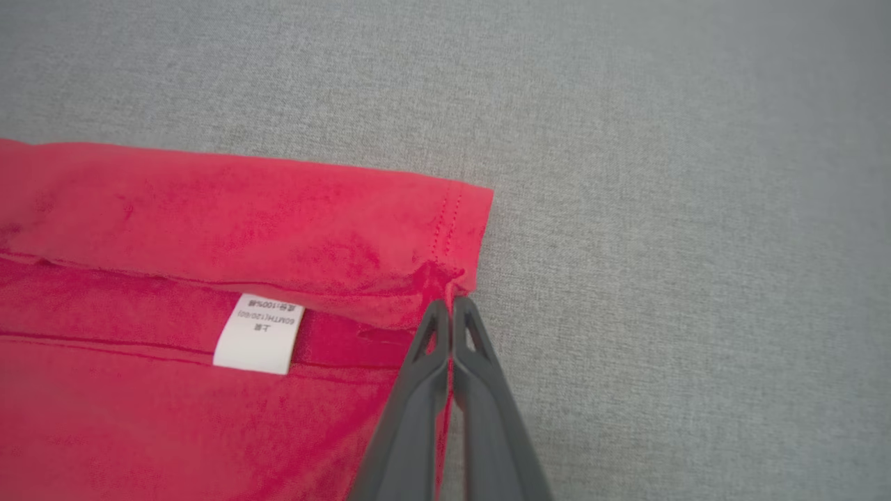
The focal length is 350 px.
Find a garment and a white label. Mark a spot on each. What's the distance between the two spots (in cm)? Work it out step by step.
Garment: pixel (209, 229), depth ≈ 12.4 cm
White label: pixel (257, 335), depth ≈ 11.9 cm
Gap in the image plane ≈ 4.2 cm
Depth gap = 12.4 - 11.9 = 0.5 cm
Total distance = sqrt(gap in the image plane^2 + depth gap^2) = sqrt(4.2^2 + 0.5^2) = 4.2 cm
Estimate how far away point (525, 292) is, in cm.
14.3
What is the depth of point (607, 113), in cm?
16.9
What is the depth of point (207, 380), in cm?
11.8
